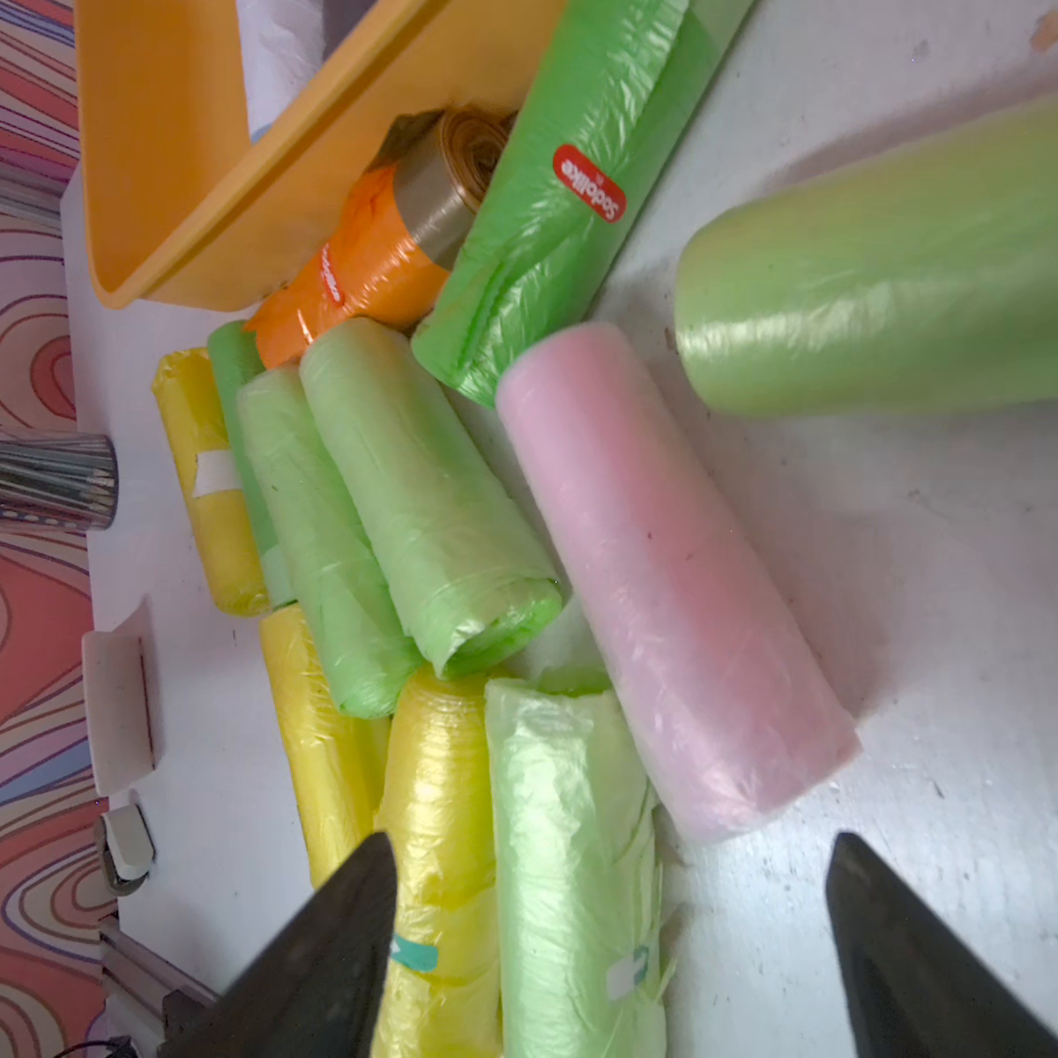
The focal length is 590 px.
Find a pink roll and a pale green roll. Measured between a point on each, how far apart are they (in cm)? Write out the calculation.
Pink roll: pixel (741, 721), depth: about 13.9 cm
Pale green roll: pixel (570, 787), depth: about 17.1 cm
Gap in the image plane: about 5.0 cm
Depth gap = 17.1 - 13.9 = 3.2 cm
Distance = sqrt(gap in the image plane^2 + depth gap^2) = sqrt(5.0^2 + 3.2^2) = 5.9 cm
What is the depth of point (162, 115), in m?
0.368
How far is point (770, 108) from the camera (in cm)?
17.6
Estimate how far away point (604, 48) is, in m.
0.163
